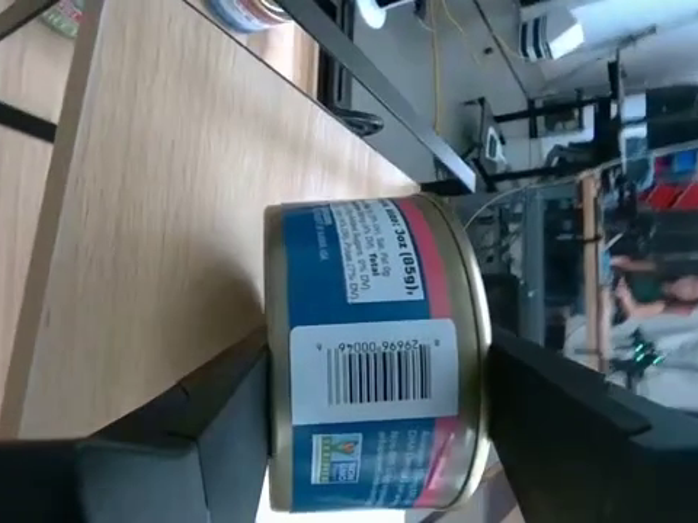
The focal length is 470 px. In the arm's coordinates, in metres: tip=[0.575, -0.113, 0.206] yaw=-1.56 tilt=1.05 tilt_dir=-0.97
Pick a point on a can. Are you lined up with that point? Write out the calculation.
Can: at (377, 356)
Going straight down, the gripper lands at: (198, 339)
Offset right in the image ≈ -0.018 m, after correcting for the viewing angle (in raw pixels, the point is right of the landing spot)
Offset up in the image ≈ -0.002 m
Image right, in the arm's axes = (cos(yaw), sin(yaw)) = (cos(-1.56), sin(-1.56)) = (0.011, -1.000)
Image up, in the arm's axes = (-sin(yaw), cos(yaw)) = (1.000, 0.011)
Move = offset right × image right + offset up × image up = -0.018 × (0.011, -1.000) + (-0.002) × (1.000, 0.011) = (-0.002, 0.018) m
Target = tip + move = (0.575, -0.113) + (-0.002, 0.018) = (0.573, -0.095) m
Distance to move = √((-0.002)² + 0.018²) = 0.018 m
Lined up (within 0.02 m)? 0.018 < 0.02, so yes
